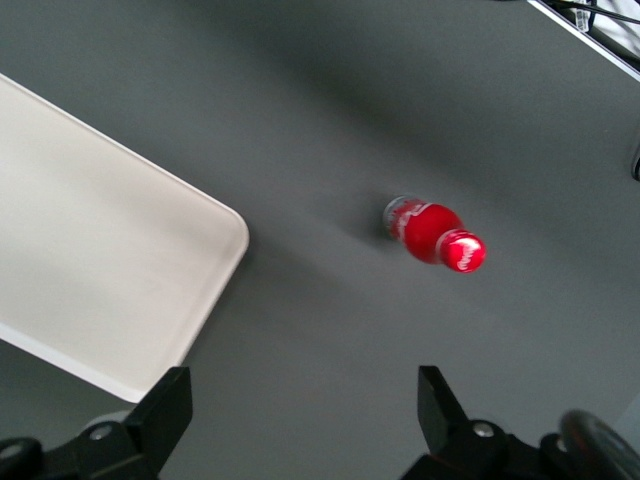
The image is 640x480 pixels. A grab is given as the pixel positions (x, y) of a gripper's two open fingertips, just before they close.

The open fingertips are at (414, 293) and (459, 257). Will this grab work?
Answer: No

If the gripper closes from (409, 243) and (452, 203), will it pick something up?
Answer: No

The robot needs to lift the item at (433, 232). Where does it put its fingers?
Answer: [[427, 274], [461, 212]]

